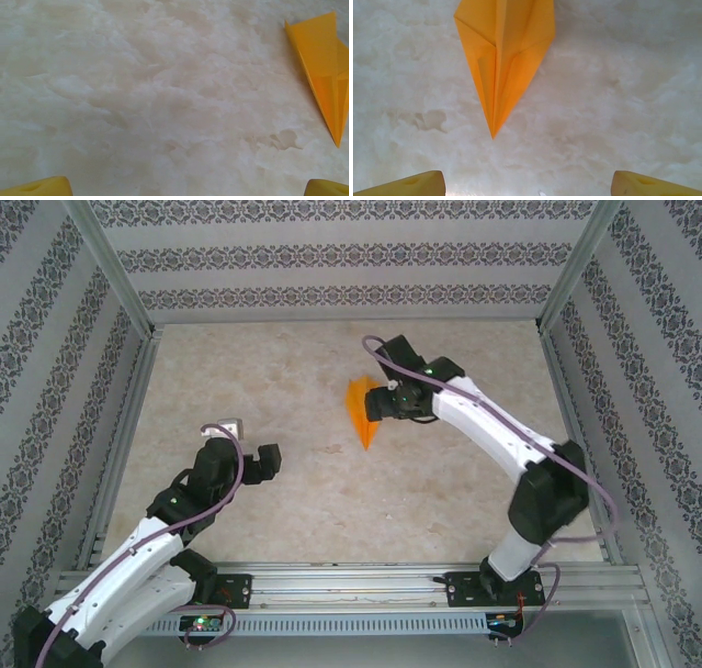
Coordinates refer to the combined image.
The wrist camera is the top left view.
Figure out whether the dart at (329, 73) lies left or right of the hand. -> For the dart at (329, 73), it's right.
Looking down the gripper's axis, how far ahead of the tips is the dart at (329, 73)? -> Still 239 mm.
